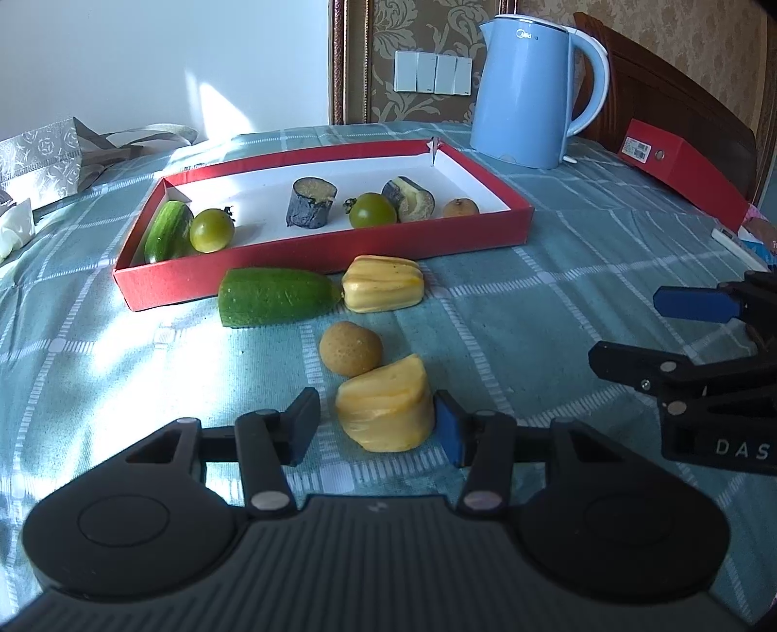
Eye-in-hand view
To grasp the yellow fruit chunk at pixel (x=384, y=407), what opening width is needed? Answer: 0.038 meters or so.
